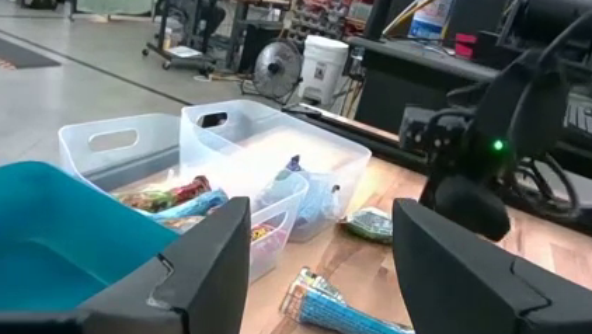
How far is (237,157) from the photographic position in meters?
0.470

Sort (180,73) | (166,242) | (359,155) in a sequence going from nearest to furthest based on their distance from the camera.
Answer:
(166,242) < (359,155) < (180,73)

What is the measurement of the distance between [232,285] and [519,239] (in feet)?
2.158

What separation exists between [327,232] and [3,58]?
4147 mm

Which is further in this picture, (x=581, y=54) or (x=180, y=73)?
(x=180, y=73)

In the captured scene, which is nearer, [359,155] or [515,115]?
[515,115]

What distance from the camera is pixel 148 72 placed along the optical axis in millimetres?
4237

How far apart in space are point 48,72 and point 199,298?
415.1 centimetres

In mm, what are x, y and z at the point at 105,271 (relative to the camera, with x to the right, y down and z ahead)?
(-148, 81, 351)

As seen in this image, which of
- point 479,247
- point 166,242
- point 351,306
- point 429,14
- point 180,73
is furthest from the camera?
point 180,73

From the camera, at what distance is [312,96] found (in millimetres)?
3824

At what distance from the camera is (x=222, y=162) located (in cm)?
47.9

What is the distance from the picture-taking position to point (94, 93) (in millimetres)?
3417

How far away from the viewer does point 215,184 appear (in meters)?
0.482

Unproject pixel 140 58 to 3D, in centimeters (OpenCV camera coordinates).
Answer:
(-161.5, -113.1, 460.7)

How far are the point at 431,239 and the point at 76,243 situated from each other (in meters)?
0.345

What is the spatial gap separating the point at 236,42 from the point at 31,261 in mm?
4665

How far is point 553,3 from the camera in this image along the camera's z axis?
0.344 meters

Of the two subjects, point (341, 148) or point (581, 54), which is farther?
point (341, 148)

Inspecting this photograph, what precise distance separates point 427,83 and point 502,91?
806 millimetres

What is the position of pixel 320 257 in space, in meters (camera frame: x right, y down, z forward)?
(0.024, 0.089, 0.459)

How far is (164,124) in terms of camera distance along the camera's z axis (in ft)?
1.770

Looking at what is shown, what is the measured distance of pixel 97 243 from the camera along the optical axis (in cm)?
34.8
